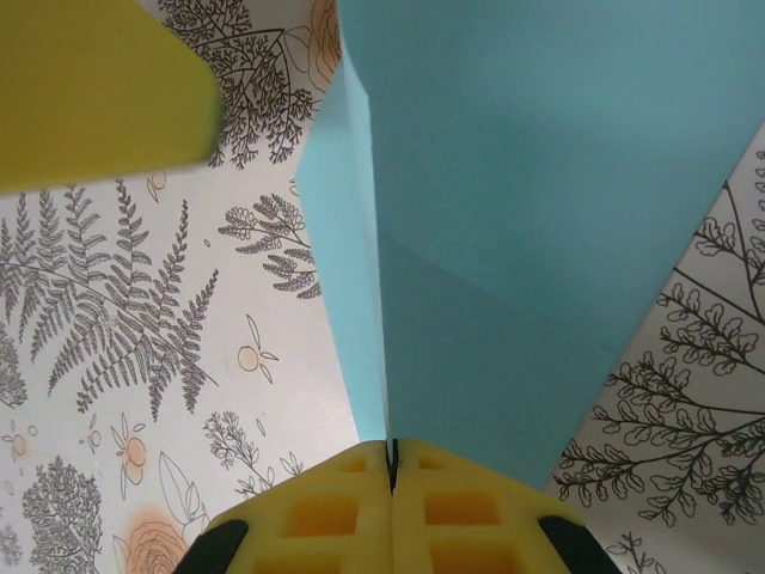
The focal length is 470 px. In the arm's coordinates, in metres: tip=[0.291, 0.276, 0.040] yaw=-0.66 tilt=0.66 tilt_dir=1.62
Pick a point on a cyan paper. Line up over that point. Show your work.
Cyan paper: at (538, 215)
Going straight down, the gripper lands at: (437, 432)
Gap right in the picture ≈ 0.026 m
Gap up in the picture ≈ 0.052 m
Picture right, in the arm's axes = (cos(yaw), sin(yaw)) = (cos(-0.66), sin(-0.66)) = (0.790, -0.613)
Picture up, in the arm's axes = (-sin(yaw), cos(yaw)) = (0.613, 0.790)
Move = gap right × picture right + gap up × picture up = 0.026 × (0.790, -0.613) + 0.052 × (0.613, 0.790) = (0.052, 0.025) m
New position = tip + move = (0.291, 0.276) + (0.052, 0.025) = (0.343, 0.301) m
Length of the move = √(0.052² + 0.025²) = 0.058 m
Lined up to begin with (within 0.02 m)? 0.058 ≥ 0.02, so no
